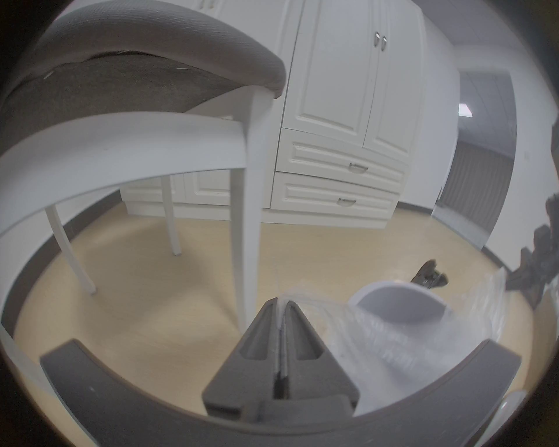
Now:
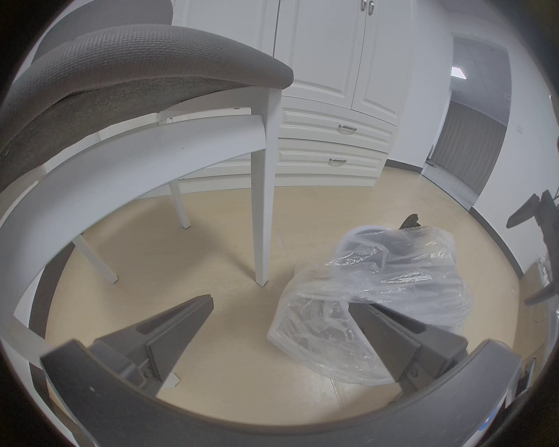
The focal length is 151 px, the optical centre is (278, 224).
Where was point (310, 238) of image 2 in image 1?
[311, 285]
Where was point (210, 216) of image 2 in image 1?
[204, 247]
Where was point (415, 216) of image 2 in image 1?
[432, 262]
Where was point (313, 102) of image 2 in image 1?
[324, 138]
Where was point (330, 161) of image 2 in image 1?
[340, 201]
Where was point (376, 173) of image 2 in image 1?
[386, 215]
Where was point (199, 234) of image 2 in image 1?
[188, 264]
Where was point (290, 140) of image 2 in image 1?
[298, 176]
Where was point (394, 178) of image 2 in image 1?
[404, 220]
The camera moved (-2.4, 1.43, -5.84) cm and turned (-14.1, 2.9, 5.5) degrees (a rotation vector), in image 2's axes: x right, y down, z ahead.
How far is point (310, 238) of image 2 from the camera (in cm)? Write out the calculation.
Same point in image 1: (311, 285)
Lens distortion: small
Without the rotation = (311, 285) rotated by (14.1, -2.9, -5.5) degrees = (305, 242)
Disparity in x = 305 - 310 = -5 px, too small to triangulate
Depth ≈ 54.2 cm
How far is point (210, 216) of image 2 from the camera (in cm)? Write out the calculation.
Same point in image 1: (204, 247)
Lens distortion: too large to triangulate
Depth ≈ 58.6 cm
